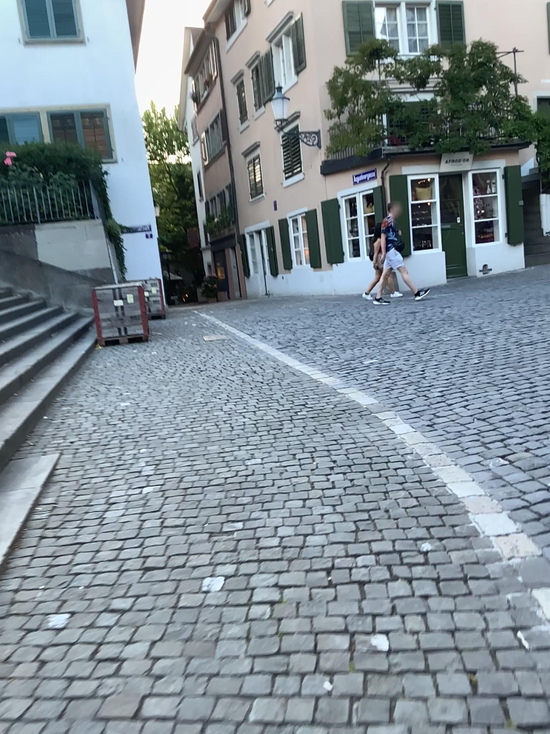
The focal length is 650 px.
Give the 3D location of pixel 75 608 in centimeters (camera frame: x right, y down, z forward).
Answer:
(-76, 92, 248)

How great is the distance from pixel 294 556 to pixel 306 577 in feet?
0.65

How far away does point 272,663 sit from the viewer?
2.06m

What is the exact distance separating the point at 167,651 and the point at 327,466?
1.84m

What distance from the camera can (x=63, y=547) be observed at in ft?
9.93

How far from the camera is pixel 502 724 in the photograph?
1.73 meters

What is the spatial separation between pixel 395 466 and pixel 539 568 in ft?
4.30

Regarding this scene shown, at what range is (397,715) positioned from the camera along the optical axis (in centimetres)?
179

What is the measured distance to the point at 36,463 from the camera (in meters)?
4.29

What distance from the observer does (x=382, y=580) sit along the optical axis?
2499 mm

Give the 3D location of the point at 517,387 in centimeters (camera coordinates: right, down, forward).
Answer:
(186, 16, 497)

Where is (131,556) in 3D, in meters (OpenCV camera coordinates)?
(-0.64, 0.84, 2.88)

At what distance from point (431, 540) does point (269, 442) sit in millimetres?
1794

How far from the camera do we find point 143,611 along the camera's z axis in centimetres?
242

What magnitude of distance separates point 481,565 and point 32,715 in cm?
166

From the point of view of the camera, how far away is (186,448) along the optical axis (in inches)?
174

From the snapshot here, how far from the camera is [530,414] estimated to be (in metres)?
4.34

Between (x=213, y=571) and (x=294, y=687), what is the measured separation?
815 mm
